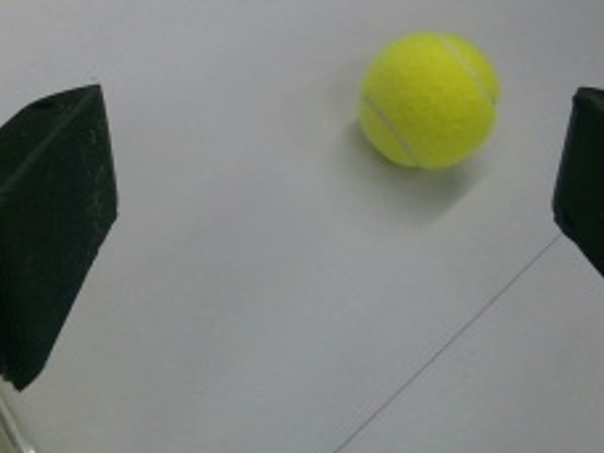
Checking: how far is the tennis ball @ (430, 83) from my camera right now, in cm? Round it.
approximately 25 cm
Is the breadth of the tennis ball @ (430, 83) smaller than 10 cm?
yes
